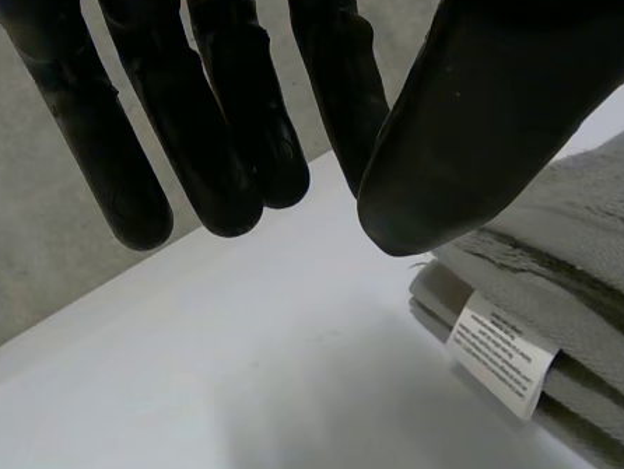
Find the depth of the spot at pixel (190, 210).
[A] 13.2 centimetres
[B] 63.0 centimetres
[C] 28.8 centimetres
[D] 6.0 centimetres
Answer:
[B]
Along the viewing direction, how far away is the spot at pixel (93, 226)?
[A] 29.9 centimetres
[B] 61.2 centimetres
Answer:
[B]
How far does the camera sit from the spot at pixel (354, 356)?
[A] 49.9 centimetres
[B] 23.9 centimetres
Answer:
[B]
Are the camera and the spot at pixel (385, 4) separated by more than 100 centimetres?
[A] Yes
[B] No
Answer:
[B]
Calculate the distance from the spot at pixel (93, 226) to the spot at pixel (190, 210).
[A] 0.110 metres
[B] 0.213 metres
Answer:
[A]
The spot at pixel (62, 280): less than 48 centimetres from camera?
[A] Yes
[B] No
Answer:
[B]
